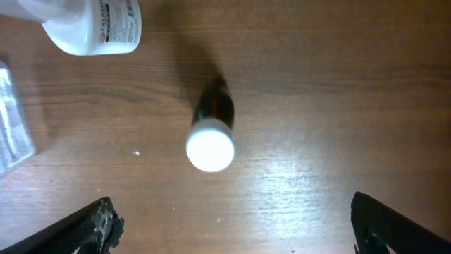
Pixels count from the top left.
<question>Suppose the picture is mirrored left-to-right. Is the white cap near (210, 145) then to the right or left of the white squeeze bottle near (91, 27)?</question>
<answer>left</answer>
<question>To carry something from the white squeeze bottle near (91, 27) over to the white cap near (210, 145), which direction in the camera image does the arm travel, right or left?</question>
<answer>right</answer>
